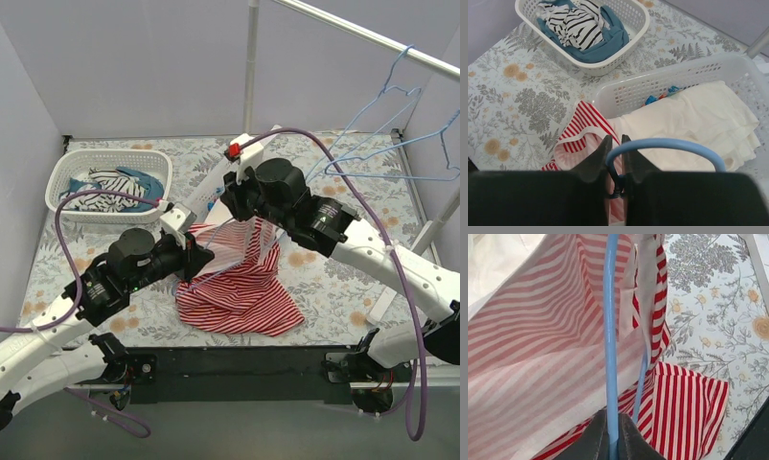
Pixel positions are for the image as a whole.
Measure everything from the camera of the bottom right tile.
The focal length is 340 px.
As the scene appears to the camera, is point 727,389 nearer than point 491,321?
No

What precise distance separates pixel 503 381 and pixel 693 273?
36.6 cm

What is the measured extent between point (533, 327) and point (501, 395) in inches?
2.11

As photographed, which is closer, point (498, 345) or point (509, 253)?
point (498, 345)

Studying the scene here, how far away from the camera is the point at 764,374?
18.86 inches

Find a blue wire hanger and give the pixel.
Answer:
[612, 306]

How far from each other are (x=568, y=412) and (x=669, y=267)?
32.6cm

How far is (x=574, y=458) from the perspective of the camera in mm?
90

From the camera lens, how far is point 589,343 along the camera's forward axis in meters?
0.249

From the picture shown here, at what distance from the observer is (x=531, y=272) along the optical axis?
0.209 meters

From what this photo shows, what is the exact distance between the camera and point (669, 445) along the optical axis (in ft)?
1.222

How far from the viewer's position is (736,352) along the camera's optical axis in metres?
0.482

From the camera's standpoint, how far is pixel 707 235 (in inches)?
22.29

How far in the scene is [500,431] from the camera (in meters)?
0.252

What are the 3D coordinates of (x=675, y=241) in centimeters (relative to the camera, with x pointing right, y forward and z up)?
(8.8, 54.1, 16.0)

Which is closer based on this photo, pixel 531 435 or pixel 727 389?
pixel 531 435

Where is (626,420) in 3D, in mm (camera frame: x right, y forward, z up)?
(3, 123, -27)

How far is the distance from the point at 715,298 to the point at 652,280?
0.355 metres
